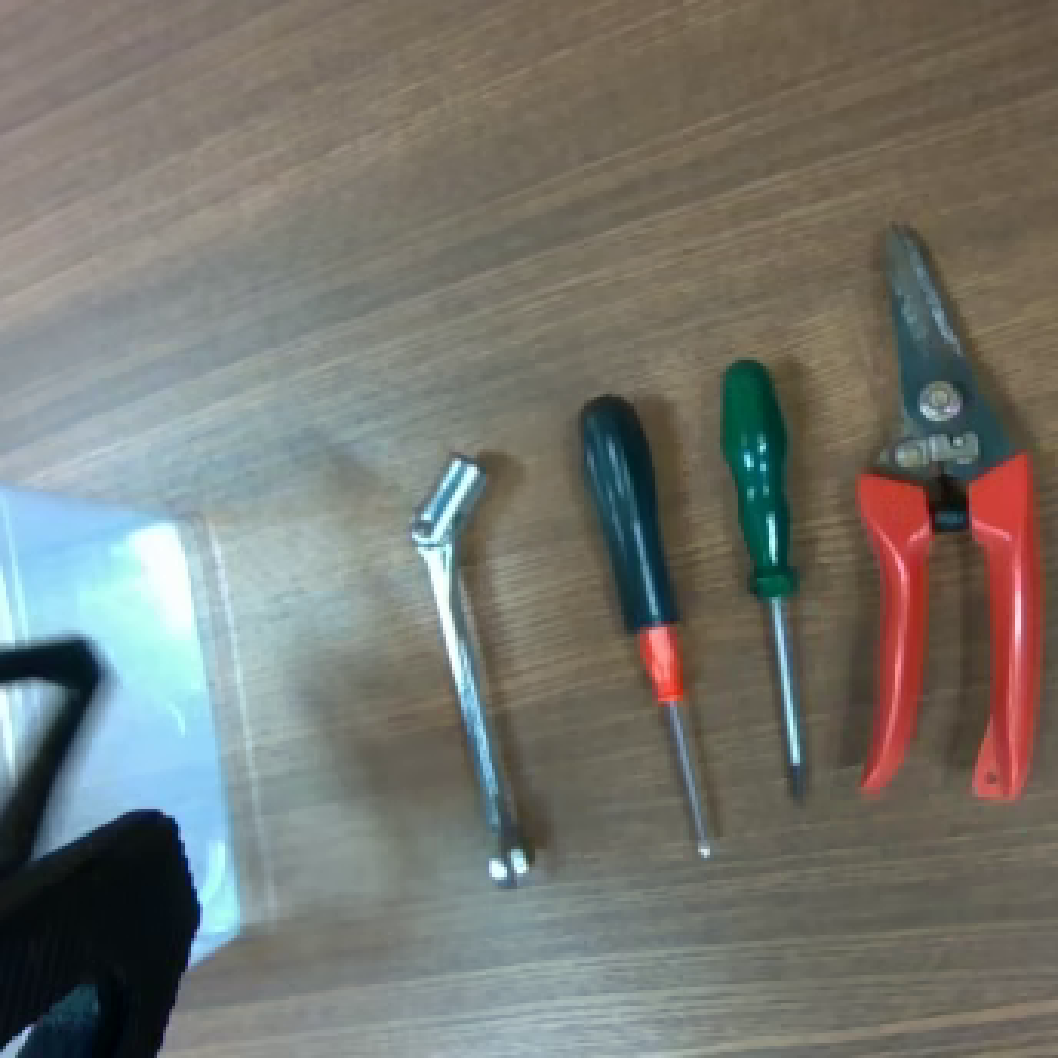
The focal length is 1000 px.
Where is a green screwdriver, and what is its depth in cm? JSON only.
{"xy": [755, 425], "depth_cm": 30.7}
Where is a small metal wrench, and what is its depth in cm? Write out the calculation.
Position in the image: (453, 499)
Edge pixels: (443, 473), (493, 879)
Size in pixels = sqrt((493 - 443)^2 + (879 - 473)^2) = 409 px
True size: about 13.7 cm
Depth = focal length * true size / size in pixels = 1000 * 13.7 / 409 = 33.5 cm
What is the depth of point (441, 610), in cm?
34.3
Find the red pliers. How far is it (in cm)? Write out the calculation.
Position in the image: (945, 484)
Edge pixels: (862, 514), (1034, 512)
Size in pixels = sqrt((1034 - 862)^2 + (514 - 512)^2) = 172 px
True size: about 4.9 cm
Depth = focal length * true size / size in pixels = 1000 * 4.9 / 172 = 28.5 cm
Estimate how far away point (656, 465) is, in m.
0.333
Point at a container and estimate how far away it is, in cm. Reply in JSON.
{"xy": [56, 555], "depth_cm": 31.5}
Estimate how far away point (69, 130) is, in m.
0.413
